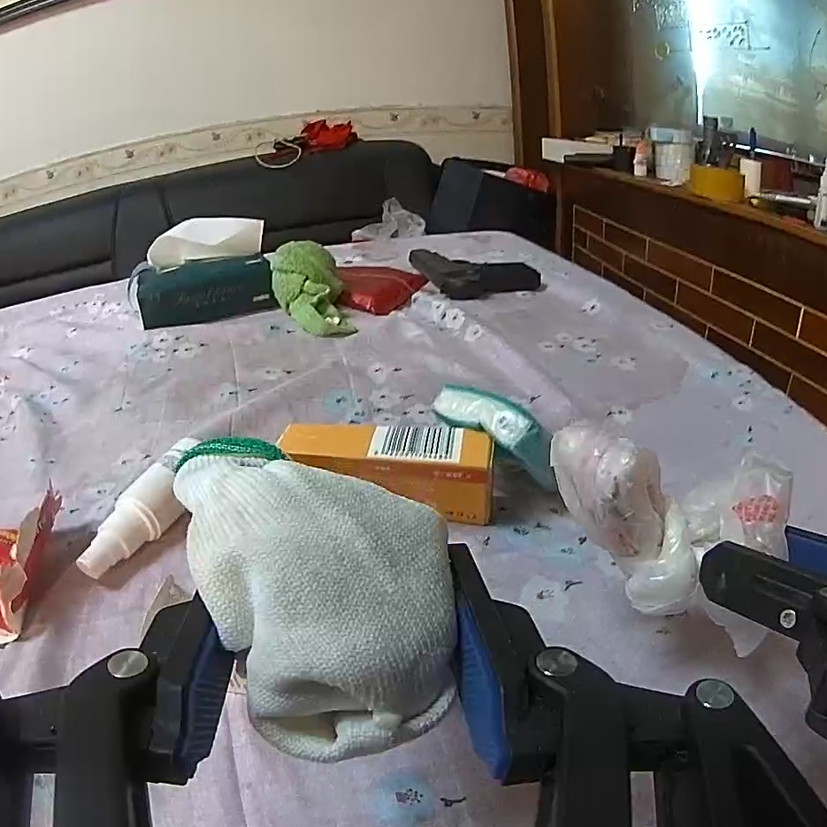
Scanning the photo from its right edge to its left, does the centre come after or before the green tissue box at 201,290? Before.
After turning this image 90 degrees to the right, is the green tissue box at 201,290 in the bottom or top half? Top.
